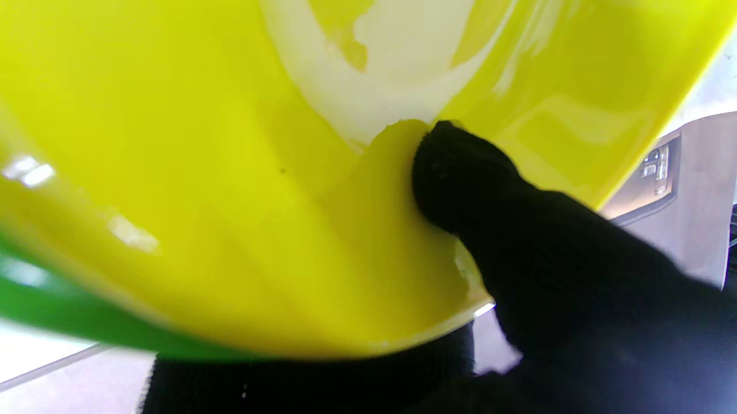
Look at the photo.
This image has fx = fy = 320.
Query: Tell me how far into the scene point <675, 227> sits, measured from the camera. [mm] Just the number.
Result: 686
Query: Tell me how far into the scene point <702, 179> sits, measured from the camera. [mm] Just the number.
Result: 667
Query: Tell me how far into the scene point <63, 350> sits, measured from the camera. [mm] Just the number.
Result: 274
